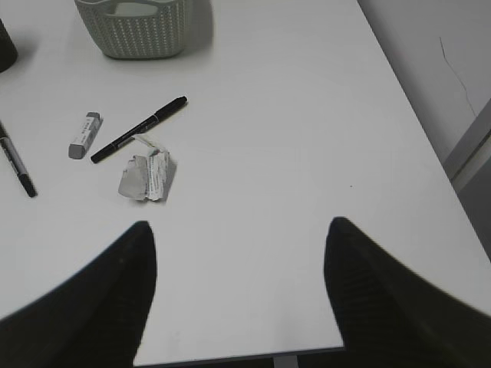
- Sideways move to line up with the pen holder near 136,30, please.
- 12.7 centimetres left
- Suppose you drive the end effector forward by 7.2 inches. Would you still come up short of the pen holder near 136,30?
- Yes
